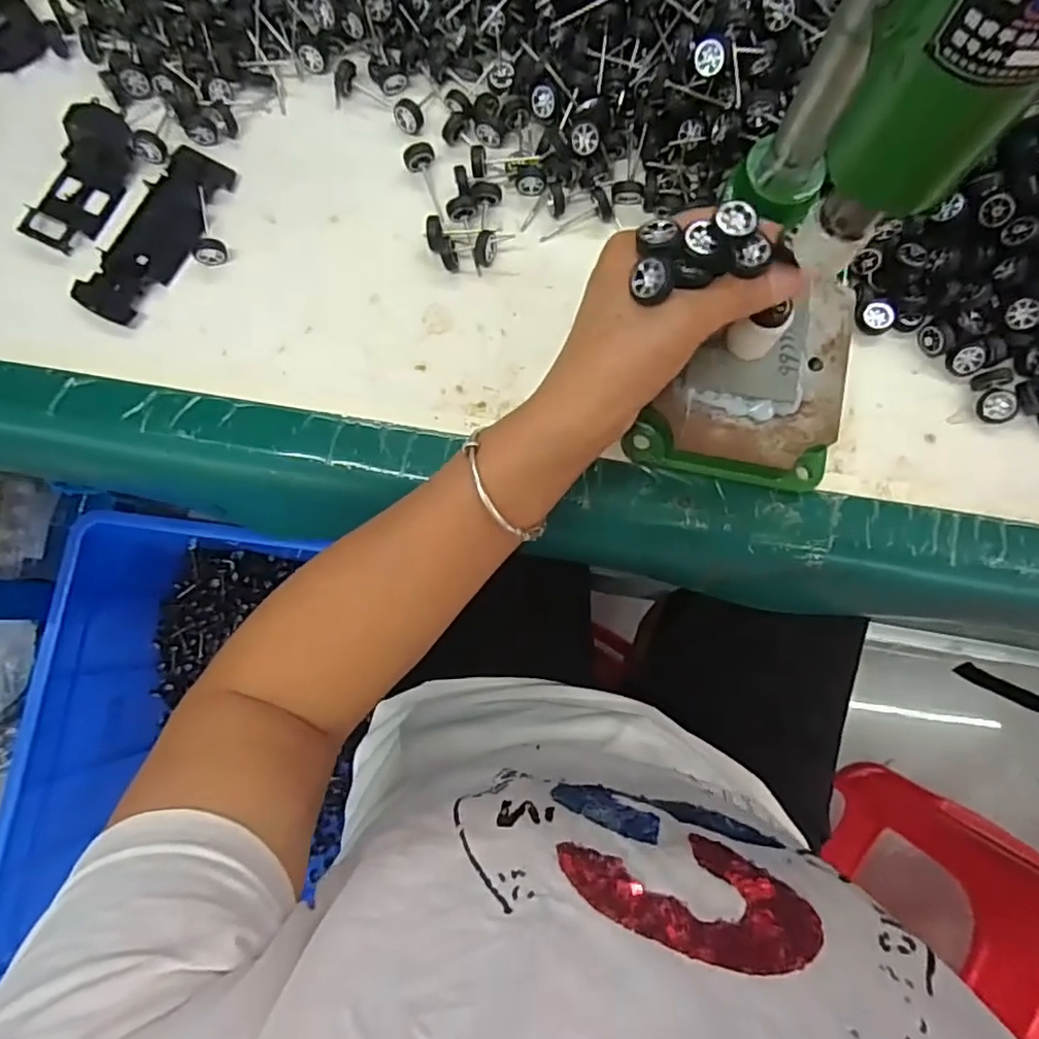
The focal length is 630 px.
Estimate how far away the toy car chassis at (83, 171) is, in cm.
40.7
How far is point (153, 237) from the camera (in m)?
0.397
